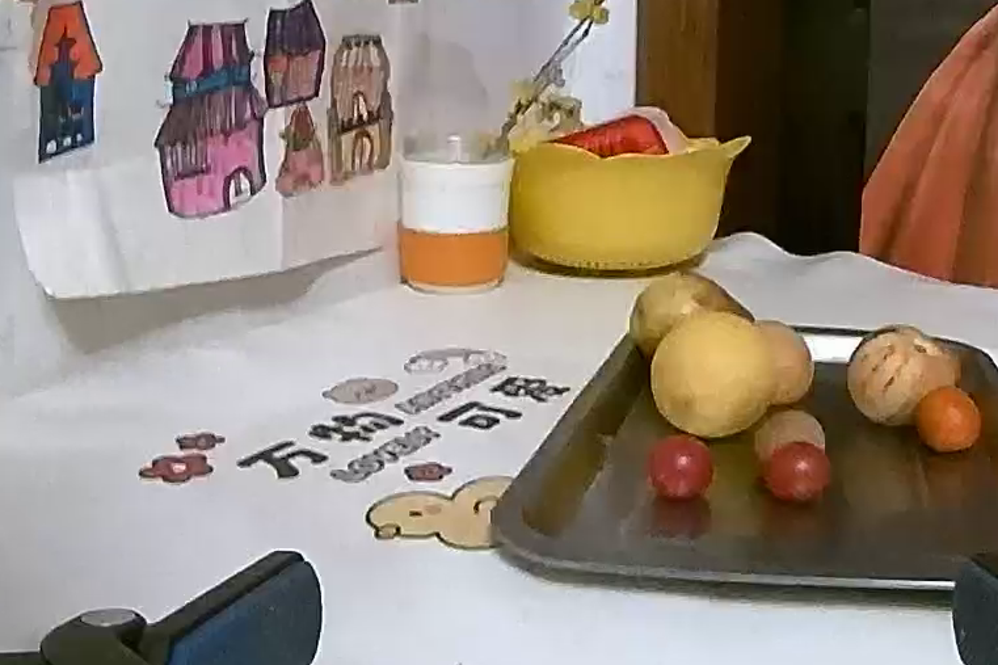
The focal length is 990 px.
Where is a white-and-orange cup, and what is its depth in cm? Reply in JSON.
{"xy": [454, 181], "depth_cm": 66.9}
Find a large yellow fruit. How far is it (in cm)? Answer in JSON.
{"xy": [708, 370], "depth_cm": 42.2}
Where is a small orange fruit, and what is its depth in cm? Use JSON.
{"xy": [950, 424], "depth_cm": 41.1}
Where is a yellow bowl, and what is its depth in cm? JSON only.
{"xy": [585, 210], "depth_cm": 72.3}
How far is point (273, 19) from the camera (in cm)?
54.3
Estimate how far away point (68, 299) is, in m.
0.456
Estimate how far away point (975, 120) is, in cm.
100.0
